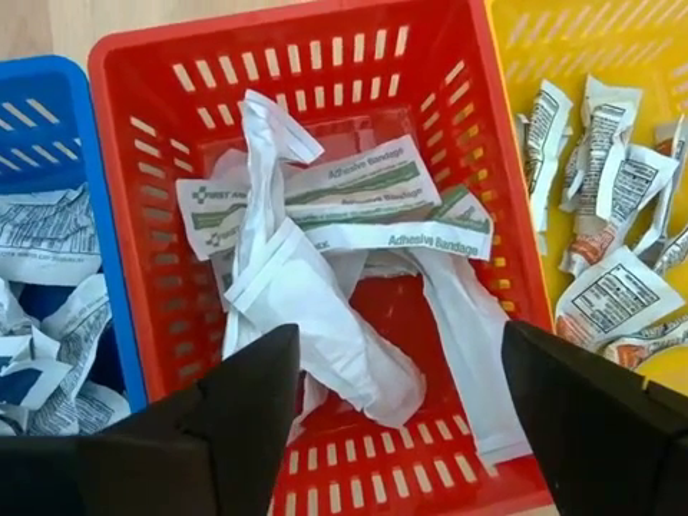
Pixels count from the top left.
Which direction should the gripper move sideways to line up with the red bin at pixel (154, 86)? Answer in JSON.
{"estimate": "left"}
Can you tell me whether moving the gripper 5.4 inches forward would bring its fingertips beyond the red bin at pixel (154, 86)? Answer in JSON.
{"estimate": true}
